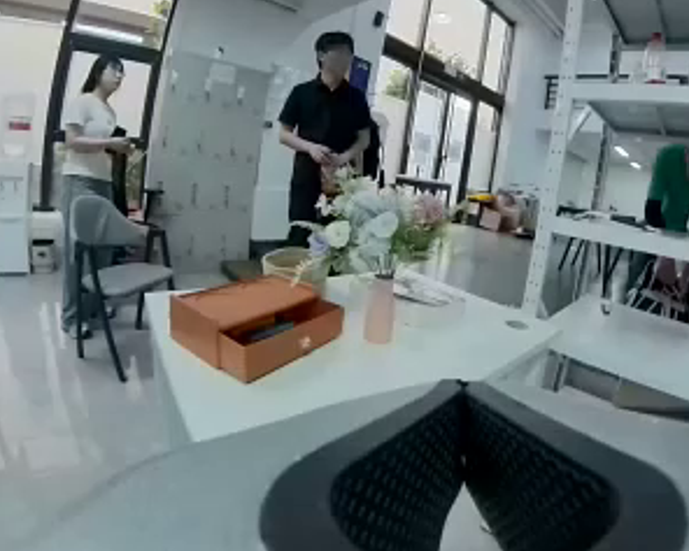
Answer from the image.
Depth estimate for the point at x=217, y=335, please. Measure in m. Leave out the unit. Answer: 0.571
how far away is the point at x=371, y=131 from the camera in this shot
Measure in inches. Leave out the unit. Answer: 80.3
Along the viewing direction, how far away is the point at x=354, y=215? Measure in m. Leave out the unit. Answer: 0.562
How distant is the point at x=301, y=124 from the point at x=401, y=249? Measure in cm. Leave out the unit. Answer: 154.7
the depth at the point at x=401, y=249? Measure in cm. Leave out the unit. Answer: 63.6
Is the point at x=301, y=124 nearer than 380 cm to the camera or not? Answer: Yes.
